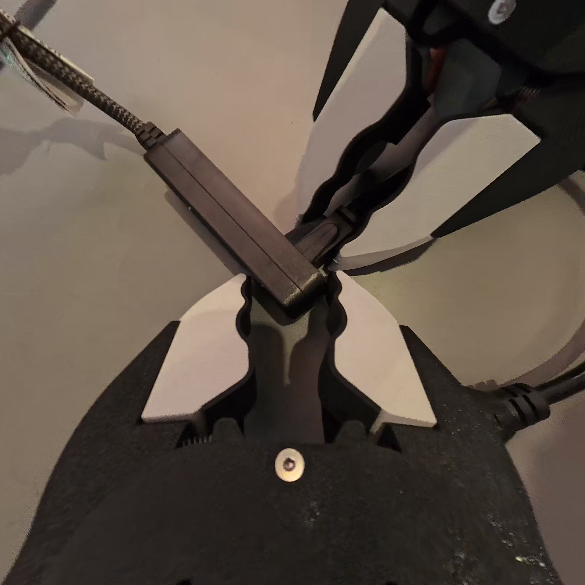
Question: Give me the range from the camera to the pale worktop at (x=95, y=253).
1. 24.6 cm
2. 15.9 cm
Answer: 2.

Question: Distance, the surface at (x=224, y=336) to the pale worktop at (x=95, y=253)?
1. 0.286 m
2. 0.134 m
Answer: 2.

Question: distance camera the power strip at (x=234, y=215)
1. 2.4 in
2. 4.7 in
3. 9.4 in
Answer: 2.

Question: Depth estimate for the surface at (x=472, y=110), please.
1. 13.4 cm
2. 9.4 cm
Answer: 2.

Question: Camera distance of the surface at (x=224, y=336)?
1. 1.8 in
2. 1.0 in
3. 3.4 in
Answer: 3.

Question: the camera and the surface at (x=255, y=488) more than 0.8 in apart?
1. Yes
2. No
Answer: 1.

